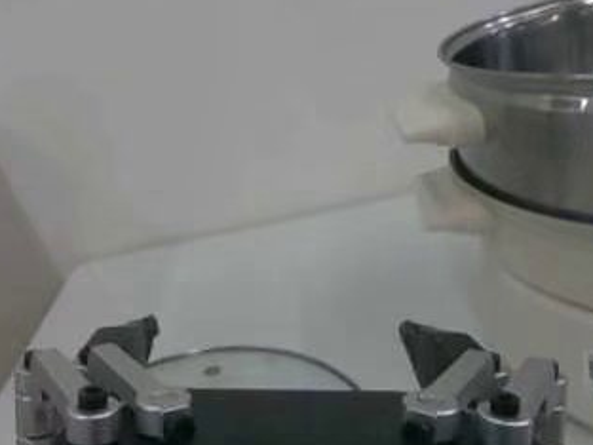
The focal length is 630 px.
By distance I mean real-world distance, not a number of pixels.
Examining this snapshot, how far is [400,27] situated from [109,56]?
0.32m

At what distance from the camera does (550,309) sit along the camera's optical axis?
355 millimetres

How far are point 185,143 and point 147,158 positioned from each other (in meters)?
0.05

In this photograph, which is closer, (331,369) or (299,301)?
(331,369)

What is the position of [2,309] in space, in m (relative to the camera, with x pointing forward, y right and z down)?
(0.778, -0.373, 0.109)

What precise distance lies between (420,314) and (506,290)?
147mm

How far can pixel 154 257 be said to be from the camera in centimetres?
72.6

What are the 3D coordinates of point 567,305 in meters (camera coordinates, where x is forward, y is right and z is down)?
(0.346, 0.144, 0.043)

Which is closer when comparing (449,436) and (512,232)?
(449,436)

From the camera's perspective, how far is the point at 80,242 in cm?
75.0

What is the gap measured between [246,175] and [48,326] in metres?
0.27

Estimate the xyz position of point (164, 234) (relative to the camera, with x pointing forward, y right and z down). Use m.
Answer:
(0.750, -0.161, 0.014)

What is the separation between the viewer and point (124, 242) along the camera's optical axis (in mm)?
752

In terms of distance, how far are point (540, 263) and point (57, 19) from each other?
21.50 inches

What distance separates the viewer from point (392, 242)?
643mm

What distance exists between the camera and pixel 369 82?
0.69m

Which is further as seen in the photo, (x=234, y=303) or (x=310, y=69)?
(x=310, y=69)

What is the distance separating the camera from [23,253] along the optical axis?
75.1 cm

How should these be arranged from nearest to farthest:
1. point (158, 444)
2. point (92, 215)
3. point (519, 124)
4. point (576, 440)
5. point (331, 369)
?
point (158, 444) < point (519, 124) < point (576, 440) < point (331, 369) < point (92, 215)

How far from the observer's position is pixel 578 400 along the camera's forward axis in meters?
0.36

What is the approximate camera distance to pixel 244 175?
725 mm

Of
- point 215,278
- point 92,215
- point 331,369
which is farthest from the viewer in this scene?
point 92,215

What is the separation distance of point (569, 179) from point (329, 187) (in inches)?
17.57
